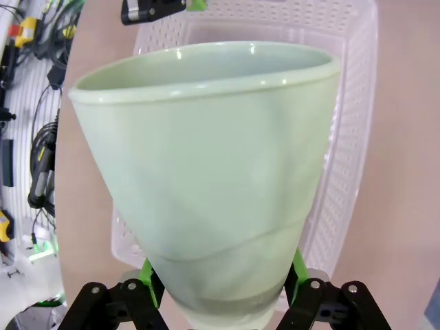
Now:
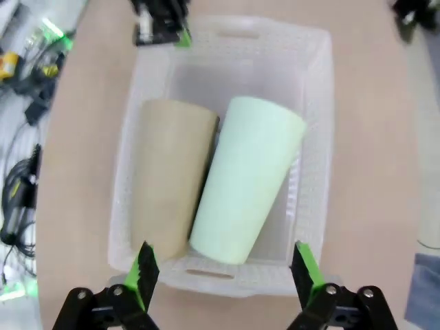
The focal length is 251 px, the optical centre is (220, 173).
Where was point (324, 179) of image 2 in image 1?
[349, 193]
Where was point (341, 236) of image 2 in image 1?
[364, 241]
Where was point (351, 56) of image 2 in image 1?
[405, 26]
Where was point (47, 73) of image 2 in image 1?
[65, 34]
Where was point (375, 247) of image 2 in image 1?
[398, 257]
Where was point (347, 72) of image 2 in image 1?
[398, 47]
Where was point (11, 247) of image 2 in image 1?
[40, 208]
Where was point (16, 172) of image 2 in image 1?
[42, 136]
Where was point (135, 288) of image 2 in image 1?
on the gripper
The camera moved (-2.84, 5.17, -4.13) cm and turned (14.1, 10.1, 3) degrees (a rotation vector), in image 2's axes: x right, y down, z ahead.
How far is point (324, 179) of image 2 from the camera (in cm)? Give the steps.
In image 1: (349, 193)
Lens distortion: too large to triangulate
Estimated depth ≈ 23.0 cm
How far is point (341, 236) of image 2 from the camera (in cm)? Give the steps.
In image 1: (364, 241)
Lens distortion: too large to triangulate
Estimated depth ≈ 29.1 cm
